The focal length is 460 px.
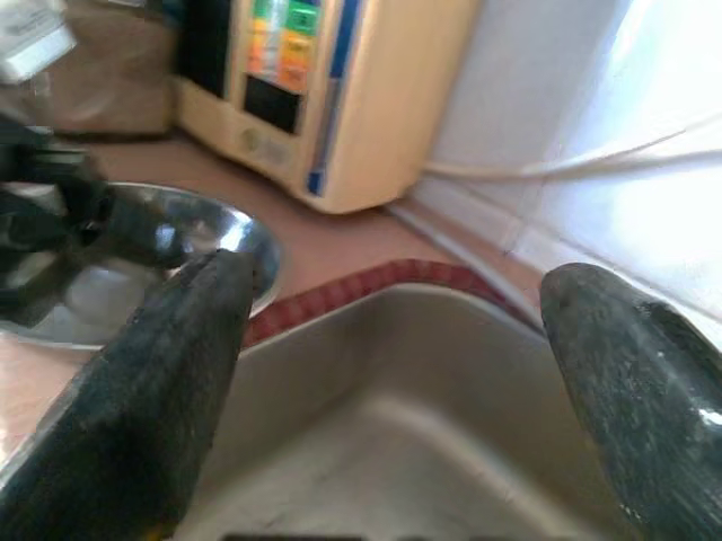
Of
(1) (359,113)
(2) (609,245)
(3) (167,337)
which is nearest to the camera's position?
(3) (167,337)

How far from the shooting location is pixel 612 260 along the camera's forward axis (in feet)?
1.26

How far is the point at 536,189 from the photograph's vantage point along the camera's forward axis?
0.41 m

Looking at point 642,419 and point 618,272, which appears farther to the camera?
point 618,272

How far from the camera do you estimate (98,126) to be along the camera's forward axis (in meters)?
0.40

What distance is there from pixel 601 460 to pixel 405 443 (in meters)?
0.34

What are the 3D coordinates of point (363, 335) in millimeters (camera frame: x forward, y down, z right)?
(355, 58, 3)

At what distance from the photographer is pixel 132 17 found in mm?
369

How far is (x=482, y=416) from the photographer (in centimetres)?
39.0

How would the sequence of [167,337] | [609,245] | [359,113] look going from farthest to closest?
[609,245] → [359,113] → [167,337]

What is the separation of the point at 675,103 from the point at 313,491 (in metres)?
0.41

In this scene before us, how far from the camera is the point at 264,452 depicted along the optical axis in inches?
12.75

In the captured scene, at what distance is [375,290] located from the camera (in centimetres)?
34.3

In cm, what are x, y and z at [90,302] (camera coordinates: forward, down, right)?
(23.8, 2.1, -14.5)

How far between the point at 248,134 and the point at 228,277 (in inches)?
12.97

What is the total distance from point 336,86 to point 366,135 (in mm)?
42

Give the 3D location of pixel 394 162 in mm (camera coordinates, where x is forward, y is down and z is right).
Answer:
(386, -87, 30)

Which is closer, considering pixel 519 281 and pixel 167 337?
pixel 167 337

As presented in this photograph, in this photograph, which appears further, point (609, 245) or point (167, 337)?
point (609, 245)

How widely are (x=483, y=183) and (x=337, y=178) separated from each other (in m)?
0.17

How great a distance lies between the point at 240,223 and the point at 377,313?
0.414 ft

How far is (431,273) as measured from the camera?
37.6 centimetres

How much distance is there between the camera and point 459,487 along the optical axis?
375 millimetres
